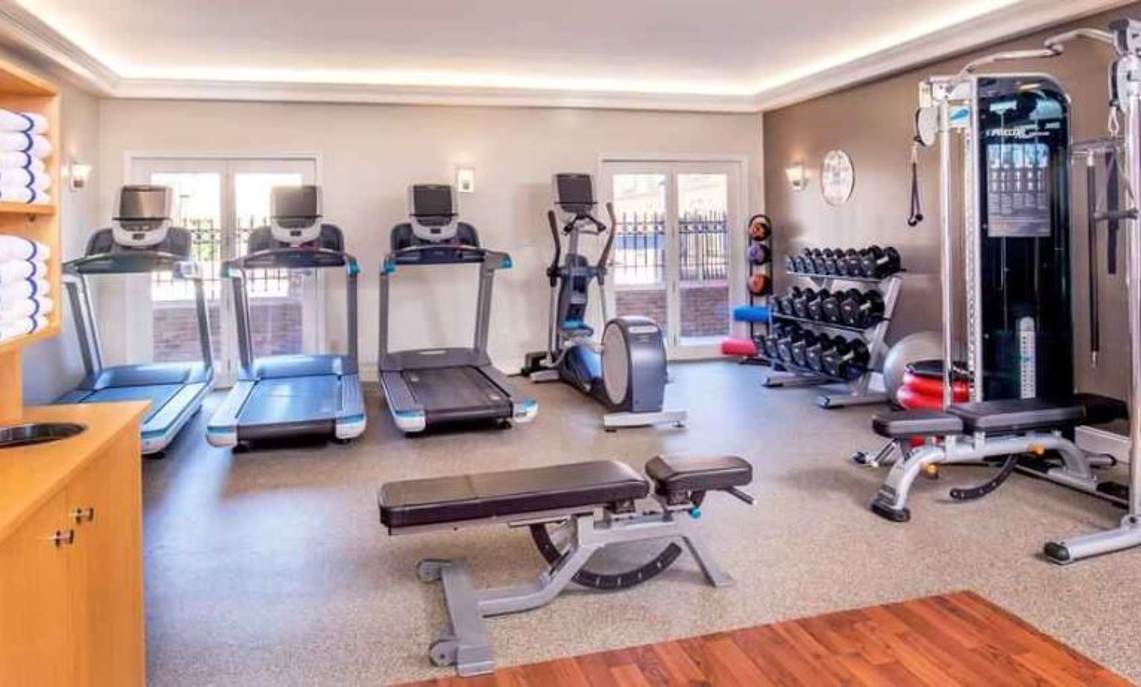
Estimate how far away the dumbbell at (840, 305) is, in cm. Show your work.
Edges: (820, 304), (859, 304)
Physical span ≈ 31.7 cm
Span in pixels = 859 - 820 = 39 px
Focal length ≈ 800 px
Distance from the camera = focal length × physical span / span in pixels = 800 × 31.7 / 39 = 650.3 cm
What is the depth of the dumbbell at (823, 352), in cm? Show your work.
Edges: (805, 350), (846, 350)
Physical span ≈ 34.0 cm
Span in pixels = 846 - 805 = 41 px
Distance from the camera = focal length × physical span / span in pixels = 800 × 34.0 / 41 = 663.4 cm
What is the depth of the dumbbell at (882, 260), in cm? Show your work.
Edges: (859, 262), (901, 262)
Physical span ≈ 33.5 cm
Span in pixels = 901 - 859 = 42 px
Distance from the camera = focal length × physical span / span in pixels = 800 × 33.5 / 42 = 638.1 cm
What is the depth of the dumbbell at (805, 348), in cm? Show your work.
Edges: (807, 330), (807, 368)
Physical span ≈ 33.2 cm
Span in pixels = 368 - 330 = 38 px
Distance from the camera = focal length × physical span / span in pixels = 800 × 33.2 / 38 = 698.9 cm
